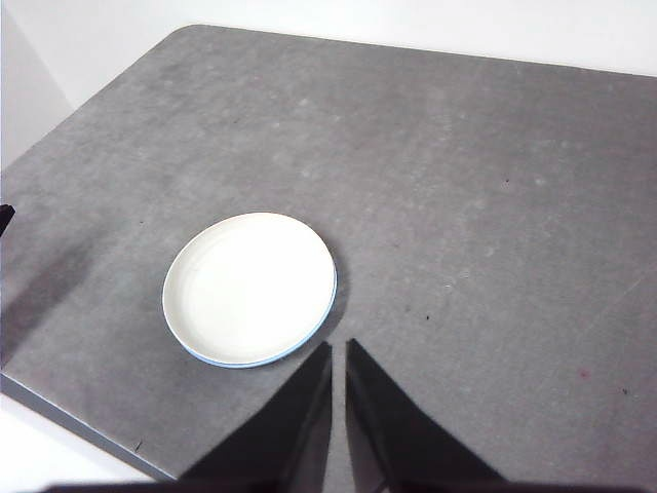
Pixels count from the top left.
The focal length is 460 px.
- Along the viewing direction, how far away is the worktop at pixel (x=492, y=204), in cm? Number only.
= 59.7
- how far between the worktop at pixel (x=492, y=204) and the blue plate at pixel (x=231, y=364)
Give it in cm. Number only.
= 37.4
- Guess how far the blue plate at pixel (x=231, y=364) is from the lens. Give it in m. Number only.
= 0.489
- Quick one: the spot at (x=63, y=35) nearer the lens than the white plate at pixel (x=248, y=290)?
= no
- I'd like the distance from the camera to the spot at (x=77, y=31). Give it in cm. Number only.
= 122.0
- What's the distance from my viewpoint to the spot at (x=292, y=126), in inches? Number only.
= 29.7
